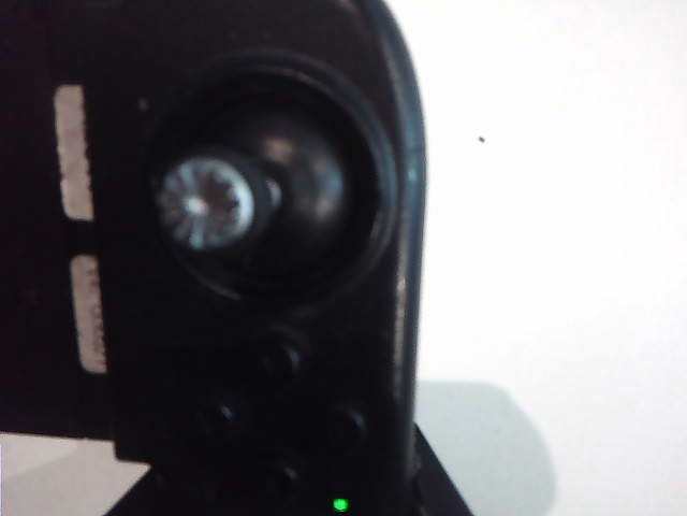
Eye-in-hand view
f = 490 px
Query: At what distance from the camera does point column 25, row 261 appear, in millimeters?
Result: 77 millimeters
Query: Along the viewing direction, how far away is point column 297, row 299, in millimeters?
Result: 69 millimeters
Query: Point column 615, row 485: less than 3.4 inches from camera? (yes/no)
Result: No
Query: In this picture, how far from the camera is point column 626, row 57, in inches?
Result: 4 inches
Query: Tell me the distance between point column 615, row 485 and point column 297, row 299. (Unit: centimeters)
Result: 10 centimeters
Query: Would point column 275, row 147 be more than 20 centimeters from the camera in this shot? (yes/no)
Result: No
